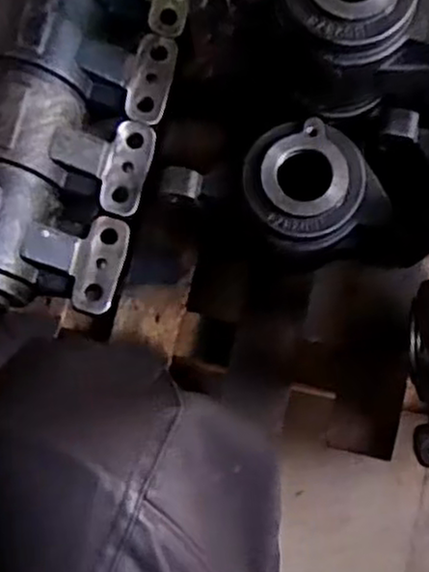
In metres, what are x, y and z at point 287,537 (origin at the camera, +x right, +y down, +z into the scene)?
(0.075, 0.257, 0.719)

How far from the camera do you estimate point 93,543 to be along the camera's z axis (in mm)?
267

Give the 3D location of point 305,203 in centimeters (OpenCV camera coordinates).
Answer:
(7.3, -6.6, 59.4)

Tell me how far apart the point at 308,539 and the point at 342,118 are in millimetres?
412

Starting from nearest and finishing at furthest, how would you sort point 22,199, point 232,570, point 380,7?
point 232,570
point 380,7
point 22,199

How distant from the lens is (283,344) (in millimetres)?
668

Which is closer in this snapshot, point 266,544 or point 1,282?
point 266,544

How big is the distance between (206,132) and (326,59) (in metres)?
0.165

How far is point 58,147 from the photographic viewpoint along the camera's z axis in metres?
0.621

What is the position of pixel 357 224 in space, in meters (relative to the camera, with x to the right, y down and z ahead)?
(0.117, -0.050, 0.598)

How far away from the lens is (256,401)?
0.659 meters

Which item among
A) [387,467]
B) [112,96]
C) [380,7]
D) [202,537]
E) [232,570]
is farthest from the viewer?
[387,467]

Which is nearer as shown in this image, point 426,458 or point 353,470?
point 426,458

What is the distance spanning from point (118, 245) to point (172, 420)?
0.363m

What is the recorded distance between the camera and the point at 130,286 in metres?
0.681

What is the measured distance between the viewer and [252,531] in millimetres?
333

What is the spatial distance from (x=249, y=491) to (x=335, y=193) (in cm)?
32.9

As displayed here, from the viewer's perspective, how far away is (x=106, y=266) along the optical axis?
2.056 ft

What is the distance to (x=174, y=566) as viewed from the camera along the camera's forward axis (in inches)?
11.32

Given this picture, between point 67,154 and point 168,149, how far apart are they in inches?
4.72

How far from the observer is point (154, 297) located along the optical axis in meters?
0.676

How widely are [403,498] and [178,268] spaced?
33.1 centimetres

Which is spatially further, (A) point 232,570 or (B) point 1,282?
(B) point 1,282
